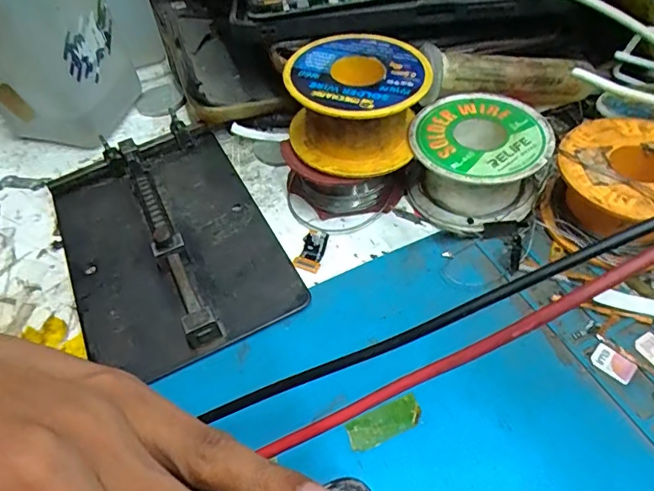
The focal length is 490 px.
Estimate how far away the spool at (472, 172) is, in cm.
20.1
